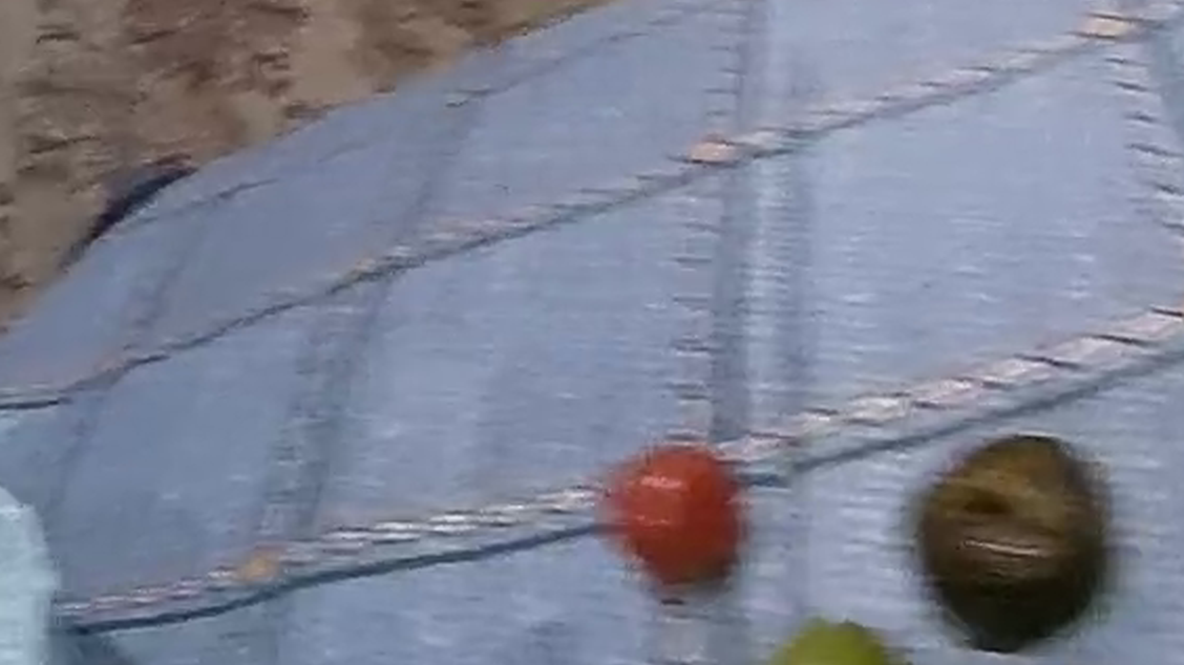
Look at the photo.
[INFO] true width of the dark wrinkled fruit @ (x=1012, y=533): 3.4 centimetres
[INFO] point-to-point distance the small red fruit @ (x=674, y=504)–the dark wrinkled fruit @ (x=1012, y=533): 7.4 centimetres
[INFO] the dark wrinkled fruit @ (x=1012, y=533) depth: 22.4 centimetres
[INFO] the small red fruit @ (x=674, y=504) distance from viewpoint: 26.4 centimetres
